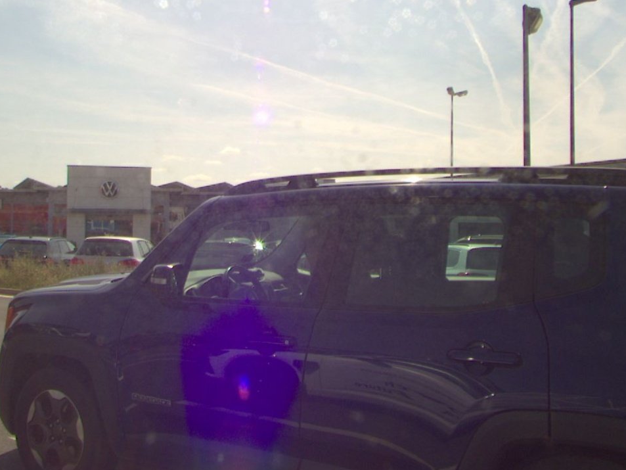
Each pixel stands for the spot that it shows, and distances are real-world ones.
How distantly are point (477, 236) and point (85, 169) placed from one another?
3337 cm

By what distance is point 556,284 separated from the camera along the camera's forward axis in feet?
7.76

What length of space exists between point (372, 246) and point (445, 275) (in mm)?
377

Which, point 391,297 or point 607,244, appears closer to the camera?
point 607,244

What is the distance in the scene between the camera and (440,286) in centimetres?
274

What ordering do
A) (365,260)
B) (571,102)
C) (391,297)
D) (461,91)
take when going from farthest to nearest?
(461,91) → (571,102) → (391,297) → (365,260)

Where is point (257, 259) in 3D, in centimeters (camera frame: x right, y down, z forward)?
(-40, 17, 451)

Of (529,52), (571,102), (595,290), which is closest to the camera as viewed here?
(595,290)

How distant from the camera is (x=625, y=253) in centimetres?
232

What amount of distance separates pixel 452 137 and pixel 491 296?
122ft

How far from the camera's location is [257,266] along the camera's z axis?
180 inches

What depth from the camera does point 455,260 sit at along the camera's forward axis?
2624 millimetres

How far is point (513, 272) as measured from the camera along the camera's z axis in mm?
2476

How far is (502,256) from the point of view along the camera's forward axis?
2.42 meters

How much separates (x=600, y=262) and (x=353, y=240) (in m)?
0.92

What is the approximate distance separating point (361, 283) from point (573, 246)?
814mm

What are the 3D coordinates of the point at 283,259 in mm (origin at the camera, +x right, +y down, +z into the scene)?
(-206, 157, 4415)

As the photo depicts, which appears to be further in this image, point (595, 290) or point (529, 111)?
point (529, 111)

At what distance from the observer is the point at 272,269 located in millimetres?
4442

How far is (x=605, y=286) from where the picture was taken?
2333 mm

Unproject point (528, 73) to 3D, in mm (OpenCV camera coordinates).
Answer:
(2793, -2039, 8690)

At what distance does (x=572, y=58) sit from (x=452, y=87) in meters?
20.6

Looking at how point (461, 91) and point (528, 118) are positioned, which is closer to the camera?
point (528, 118)
